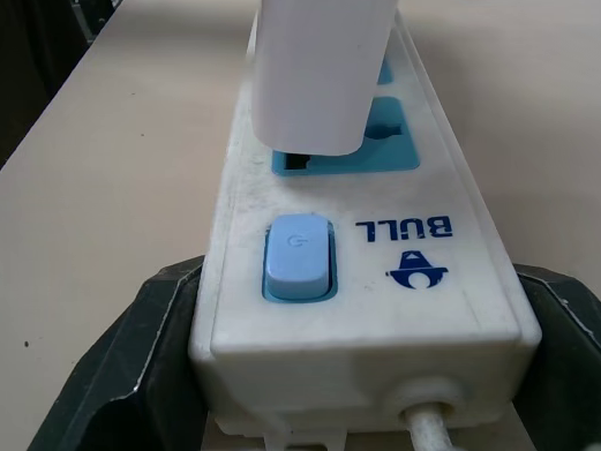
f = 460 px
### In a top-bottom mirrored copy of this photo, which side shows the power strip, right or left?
Right

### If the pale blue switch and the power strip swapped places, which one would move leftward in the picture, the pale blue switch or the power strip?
The power strip

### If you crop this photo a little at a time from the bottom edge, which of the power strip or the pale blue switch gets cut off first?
The power strip

